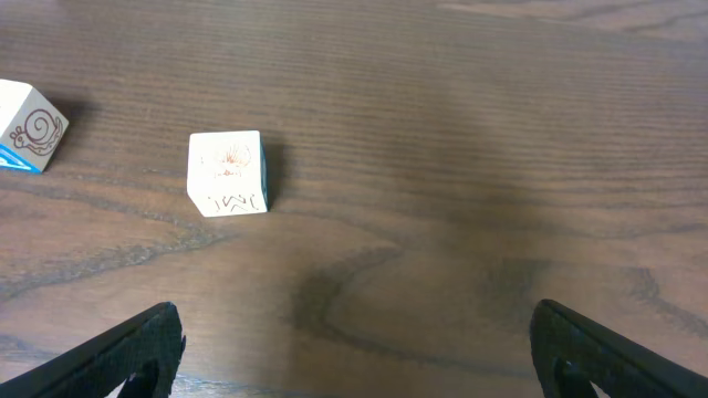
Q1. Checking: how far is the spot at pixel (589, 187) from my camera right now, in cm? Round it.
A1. approximately 20 centimeters

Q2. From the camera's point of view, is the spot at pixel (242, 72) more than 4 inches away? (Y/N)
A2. Y

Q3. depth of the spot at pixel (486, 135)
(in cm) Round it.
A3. approximately 21 centimeters

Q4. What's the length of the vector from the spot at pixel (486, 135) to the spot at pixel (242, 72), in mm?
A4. approximately 147 millimeters

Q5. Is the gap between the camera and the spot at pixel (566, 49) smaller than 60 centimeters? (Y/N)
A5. Y

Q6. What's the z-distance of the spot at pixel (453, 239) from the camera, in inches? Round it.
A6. approximately 7 inches

